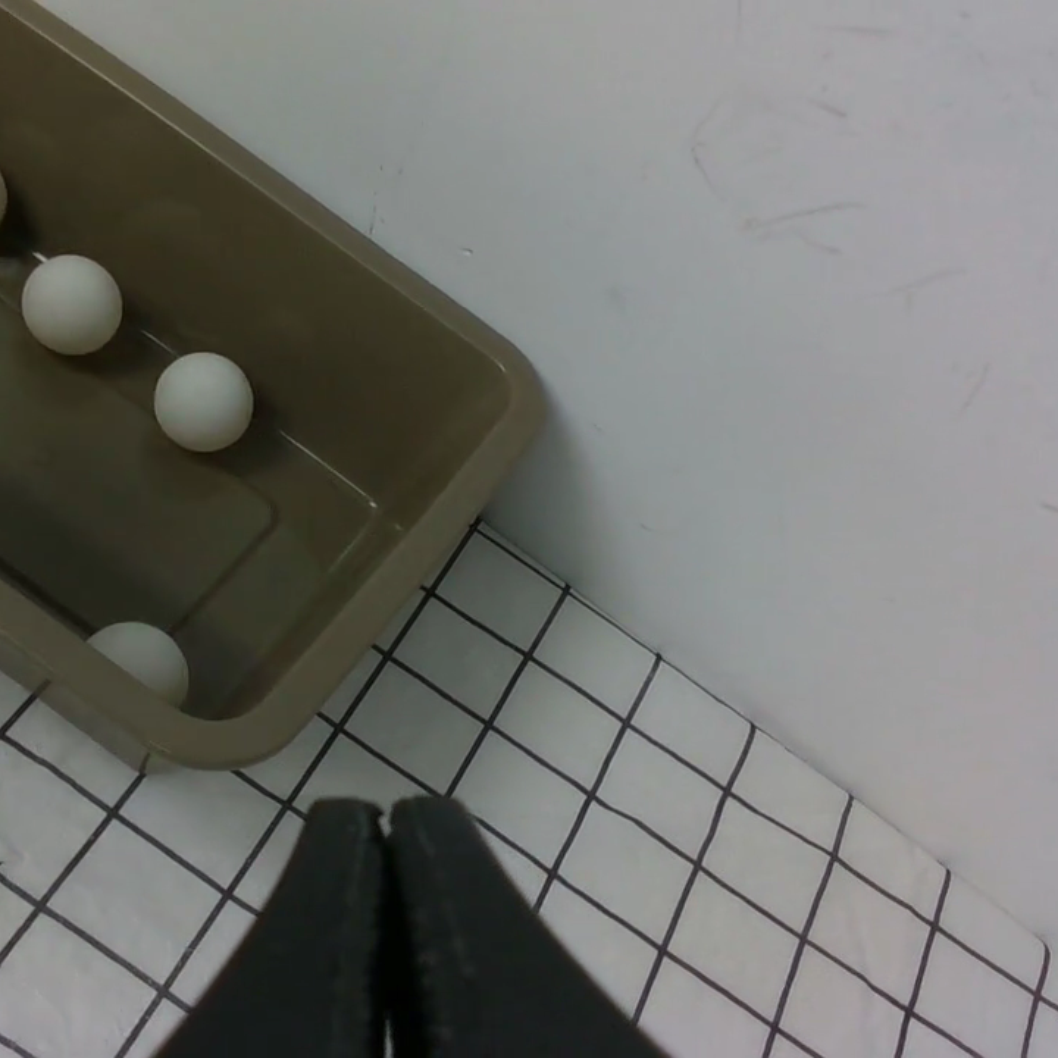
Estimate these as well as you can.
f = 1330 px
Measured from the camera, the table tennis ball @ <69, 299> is five hundred thirty-five millimetres away.
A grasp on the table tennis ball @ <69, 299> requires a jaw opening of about forty millimetres.
